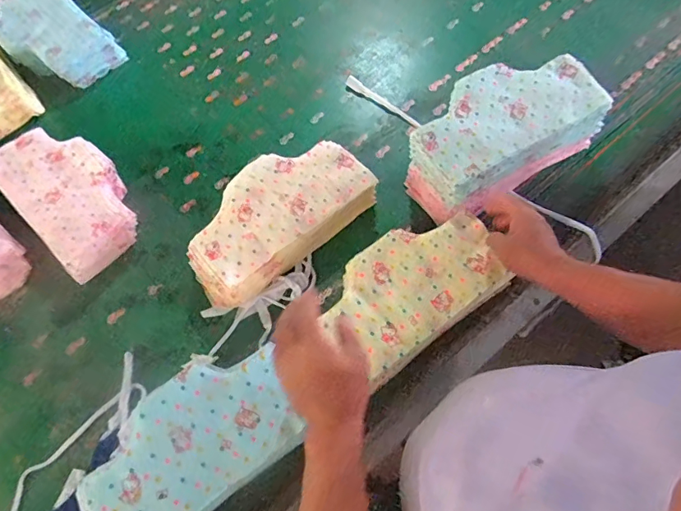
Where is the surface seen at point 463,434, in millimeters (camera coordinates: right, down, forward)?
(120, 174, 444)

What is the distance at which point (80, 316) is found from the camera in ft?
2.51

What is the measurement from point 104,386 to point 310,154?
1.642 ft

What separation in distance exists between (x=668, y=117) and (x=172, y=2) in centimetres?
114.2

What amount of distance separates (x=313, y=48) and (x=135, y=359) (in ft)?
2.37

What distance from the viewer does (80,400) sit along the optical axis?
70.4 cm

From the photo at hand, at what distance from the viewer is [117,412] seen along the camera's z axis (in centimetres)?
68.3

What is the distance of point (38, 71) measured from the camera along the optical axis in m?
1.00

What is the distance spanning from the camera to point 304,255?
0.75 meters

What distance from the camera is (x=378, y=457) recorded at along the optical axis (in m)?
0.64

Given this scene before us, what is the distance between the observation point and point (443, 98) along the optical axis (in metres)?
0.92

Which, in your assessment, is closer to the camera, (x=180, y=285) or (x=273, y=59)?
(x=180, y=285)

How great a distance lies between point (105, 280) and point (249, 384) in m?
0.35

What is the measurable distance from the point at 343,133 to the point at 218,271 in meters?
0.38

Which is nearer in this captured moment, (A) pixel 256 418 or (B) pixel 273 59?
(A) pixel 256 418

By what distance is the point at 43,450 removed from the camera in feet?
2.23

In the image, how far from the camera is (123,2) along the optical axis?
1123 mm

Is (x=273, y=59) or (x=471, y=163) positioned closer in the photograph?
(x=471, y=163)

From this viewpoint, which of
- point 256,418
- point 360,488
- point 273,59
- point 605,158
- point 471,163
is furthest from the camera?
point 273,59

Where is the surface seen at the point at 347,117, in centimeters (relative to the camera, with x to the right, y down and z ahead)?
(1.3, -28.0, 92.3)

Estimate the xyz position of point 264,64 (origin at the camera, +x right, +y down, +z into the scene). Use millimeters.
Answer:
(-164, -415, 992)

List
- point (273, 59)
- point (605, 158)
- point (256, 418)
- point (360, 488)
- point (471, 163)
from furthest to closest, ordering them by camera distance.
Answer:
point (273, 59) → point (605, 158) → point (471, 163) → point (256, 418) → point (360, 488)

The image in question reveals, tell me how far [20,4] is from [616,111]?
1.33m
